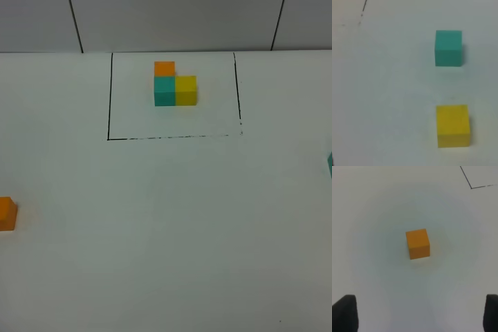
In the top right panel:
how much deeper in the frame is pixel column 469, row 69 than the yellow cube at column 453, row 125 95 mm
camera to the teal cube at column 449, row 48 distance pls 430 mm
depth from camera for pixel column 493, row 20 515 mm
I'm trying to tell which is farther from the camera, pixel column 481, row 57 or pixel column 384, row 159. pixel column 481, row 57
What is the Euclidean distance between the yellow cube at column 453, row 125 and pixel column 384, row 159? 96 mm
